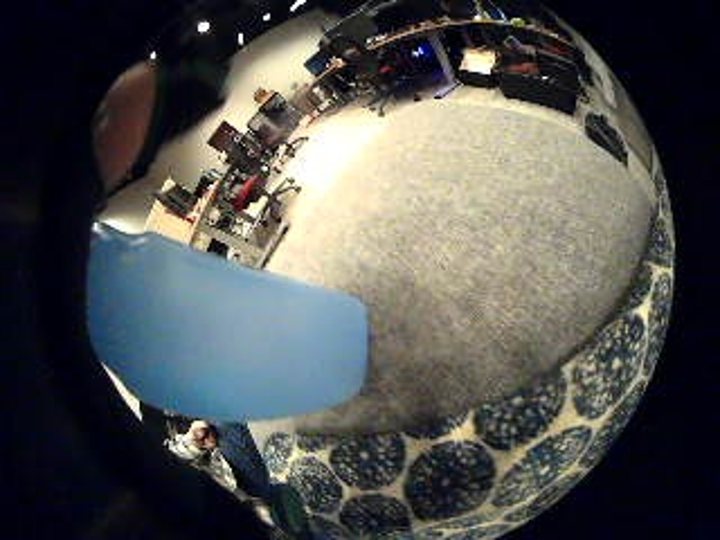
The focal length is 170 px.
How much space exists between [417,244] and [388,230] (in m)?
0.02

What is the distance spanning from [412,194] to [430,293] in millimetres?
65

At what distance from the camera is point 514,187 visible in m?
0.07

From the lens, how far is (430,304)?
7.6cm

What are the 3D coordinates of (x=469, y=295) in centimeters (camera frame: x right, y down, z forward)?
(4.6, 1.6, 6.8)

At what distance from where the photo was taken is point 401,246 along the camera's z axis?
9.6cm

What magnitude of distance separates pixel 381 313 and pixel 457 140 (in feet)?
0.44

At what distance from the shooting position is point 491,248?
0.07 metres

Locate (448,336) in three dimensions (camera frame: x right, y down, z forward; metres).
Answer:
(0.037, 0.033, 0.066)

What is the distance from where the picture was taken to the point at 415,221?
3.81 inches

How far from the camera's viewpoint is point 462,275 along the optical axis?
0.07 metres

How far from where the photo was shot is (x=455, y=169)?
0.307 feet

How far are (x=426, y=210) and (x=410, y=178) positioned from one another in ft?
0.11

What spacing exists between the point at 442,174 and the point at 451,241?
0.166 feet

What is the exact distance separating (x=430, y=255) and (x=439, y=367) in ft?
0.18

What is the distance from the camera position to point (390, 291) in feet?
0.29

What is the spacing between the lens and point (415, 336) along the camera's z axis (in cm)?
7.4

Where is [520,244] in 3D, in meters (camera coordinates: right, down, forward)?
(0.072, -0.007, 0.061)
